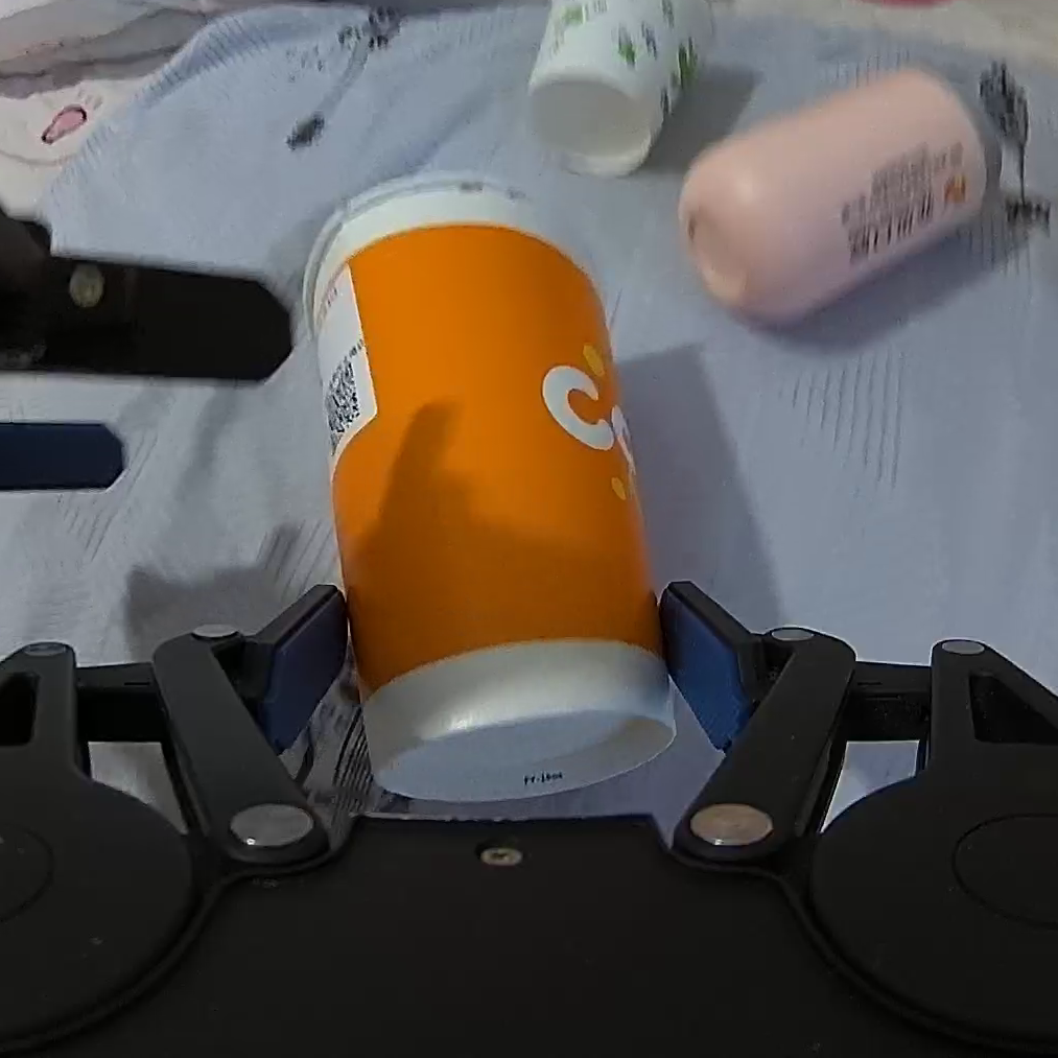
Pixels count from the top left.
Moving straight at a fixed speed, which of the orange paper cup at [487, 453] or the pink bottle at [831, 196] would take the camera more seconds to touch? The pink bottle
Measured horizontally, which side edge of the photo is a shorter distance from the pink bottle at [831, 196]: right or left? Right
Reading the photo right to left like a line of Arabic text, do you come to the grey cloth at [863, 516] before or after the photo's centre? Before
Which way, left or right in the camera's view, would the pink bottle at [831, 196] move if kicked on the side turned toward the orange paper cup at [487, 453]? Right
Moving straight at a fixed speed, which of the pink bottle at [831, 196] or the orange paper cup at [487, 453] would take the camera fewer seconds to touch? The orange paper cup
